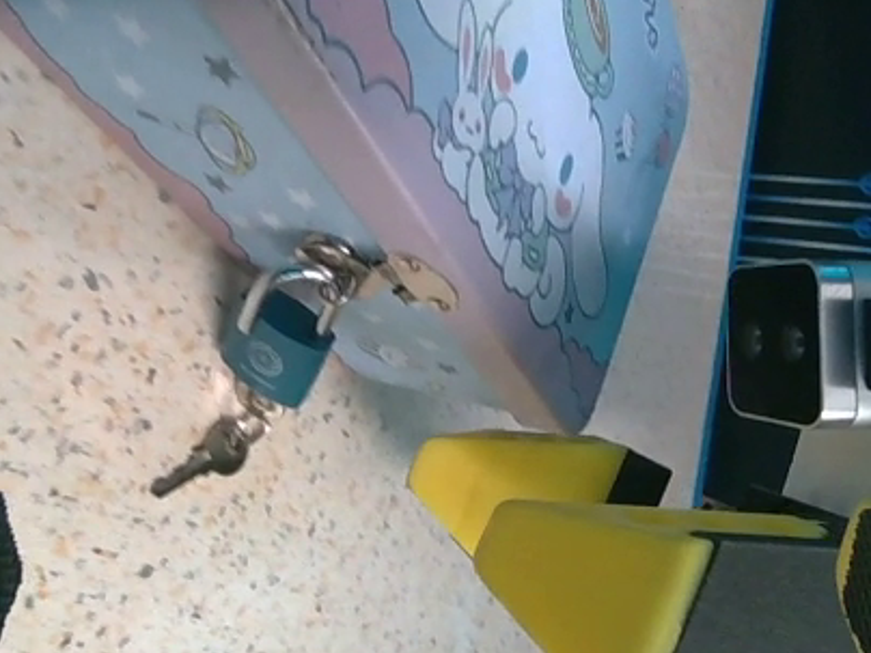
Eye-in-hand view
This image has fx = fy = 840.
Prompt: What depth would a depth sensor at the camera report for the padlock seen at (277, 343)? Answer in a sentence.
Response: Relative to the camera, the padlock seen at (277, 343) sits at a depth of 19.1 cm.

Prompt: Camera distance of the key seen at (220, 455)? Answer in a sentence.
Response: The estimated depth of the key seen at (220, 455) from the camera is 21.9 cm.

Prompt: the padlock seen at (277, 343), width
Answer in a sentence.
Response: The padlock seen at (277, 343) is approximately 2.3 cm in width.

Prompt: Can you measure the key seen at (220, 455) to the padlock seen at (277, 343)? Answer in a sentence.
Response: The Euclidean distance from the key seen at (220, 455) to the padlock seen at (277, 343) measures 4.7 cm.

